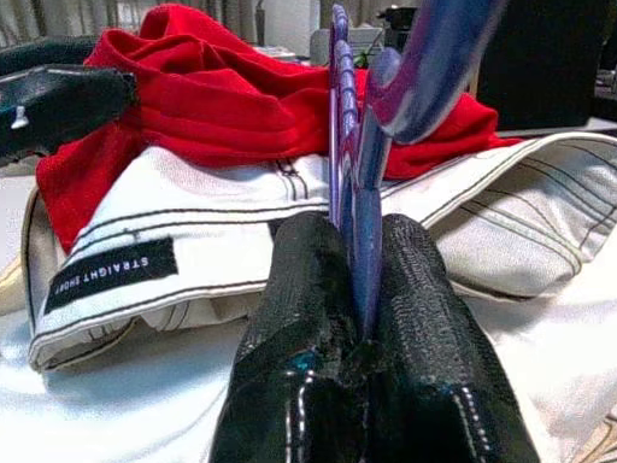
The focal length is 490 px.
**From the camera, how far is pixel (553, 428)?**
24.5cm

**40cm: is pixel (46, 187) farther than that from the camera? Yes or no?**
no

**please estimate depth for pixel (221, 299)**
23.0cm

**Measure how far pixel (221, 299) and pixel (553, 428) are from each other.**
17.5cm

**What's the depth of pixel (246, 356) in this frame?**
6.4cm

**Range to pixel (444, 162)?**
25.4cm

